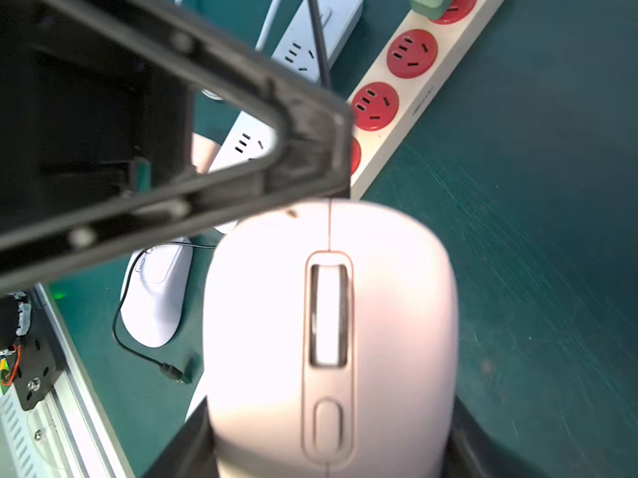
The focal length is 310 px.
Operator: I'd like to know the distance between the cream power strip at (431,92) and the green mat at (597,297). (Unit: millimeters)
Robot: 166 millimeters
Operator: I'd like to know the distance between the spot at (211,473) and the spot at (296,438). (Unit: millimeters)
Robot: 27 millimeters
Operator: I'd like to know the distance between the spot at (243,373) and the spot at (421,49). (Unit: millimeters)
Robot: 230 millimeters
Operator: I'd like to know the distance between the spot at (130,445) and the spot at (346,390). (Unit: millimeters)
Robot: 346 millimeters
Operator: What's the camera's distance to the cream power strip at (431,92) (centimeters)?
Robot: 23 centimeters
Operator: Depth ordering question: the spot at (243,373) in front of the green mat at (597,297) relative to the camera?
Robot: yes
